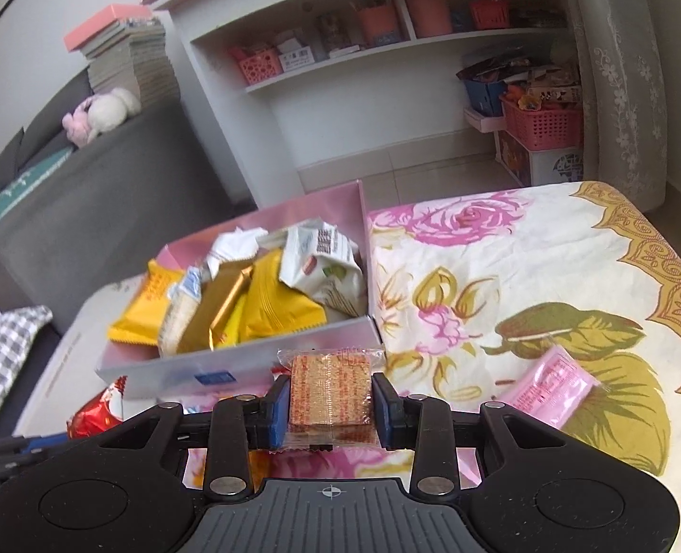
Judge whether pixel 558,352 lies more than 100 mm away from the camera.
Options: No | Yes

Yes

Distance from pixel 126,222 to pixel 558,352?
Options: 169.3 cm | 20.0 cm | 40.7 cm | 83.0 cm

83.0 cm

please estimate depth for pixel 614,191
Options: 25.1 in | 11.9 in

11.9 in

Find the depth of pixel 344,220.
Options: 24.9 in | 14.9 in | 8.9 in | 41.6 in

14.9 in

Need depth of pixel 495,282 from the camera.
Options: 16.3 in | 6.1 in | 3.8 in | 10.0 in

10.0 in

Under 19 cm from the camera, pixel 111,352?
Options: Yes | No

No

